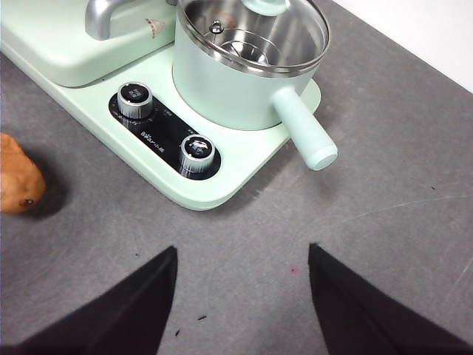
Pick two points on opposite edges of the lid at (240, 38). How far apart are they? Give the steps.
Actual size ≈ 14.0 cm
Opposite edges: (191, 38), (328, 38)
Apparent size = 328 − 191 = 137 px
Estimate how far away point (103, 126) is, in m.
0.326
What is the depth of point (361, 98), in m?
0.540
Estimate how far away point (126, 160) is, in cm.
33.3
